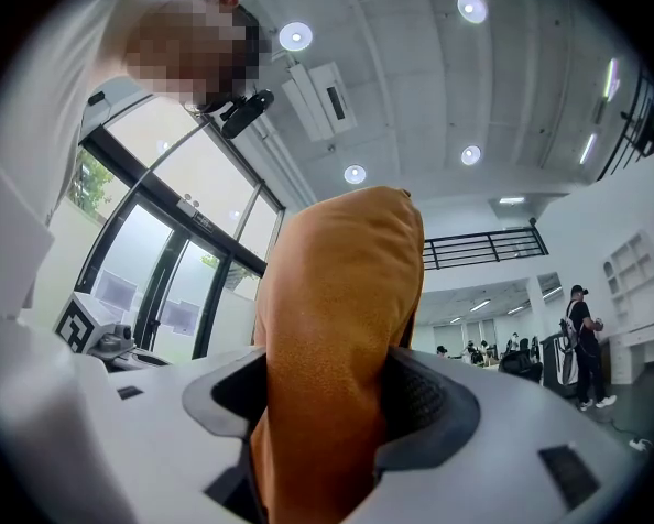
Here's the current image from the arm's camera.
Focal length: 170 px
By what amount is point column 459, row 183 deeper than point column 222, row 309?
=> ~6 ft
Which is farther from the spot the photo was taken from, point column 273, row 240 or point column 215, row 291?
=> point column 273, row 240
What's the depth to point column 460, row 238?
=> ~11 ft
point column 458, row 295 or point column 333, row 141 nearer to camera
=> point column 458, row 295
how far away is point column 458, row 295 from point column 222, row 309
=> ~16 ft
Please estimate how far point column 333, row 141 lies from point column 460, row 238.
=> ~14 ft
Give me the direct distance from point column 273, row 240 to point column 215, row 291.
=> ~6 ft
